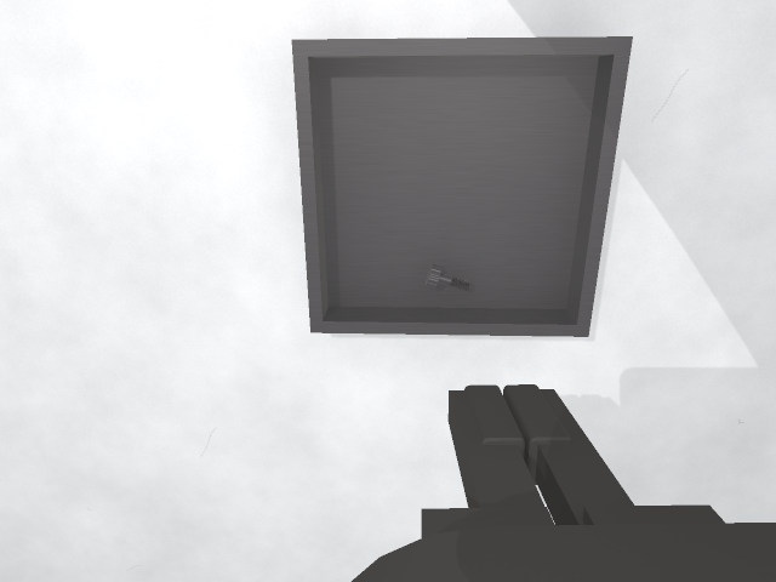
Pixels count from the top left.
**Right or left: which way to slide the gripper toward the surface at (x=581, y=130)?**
right

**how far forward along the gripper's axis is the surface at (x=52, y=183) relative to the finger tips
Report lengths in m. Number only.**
0.145

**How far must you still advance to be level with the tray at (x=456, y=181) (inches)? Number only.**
5.2

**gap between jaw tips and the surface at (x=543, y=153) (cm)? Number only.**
14.9

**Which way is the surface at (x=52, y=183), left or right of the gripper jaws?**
left

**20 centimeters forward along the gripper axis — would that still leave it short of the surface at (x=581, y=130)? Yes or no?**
No.

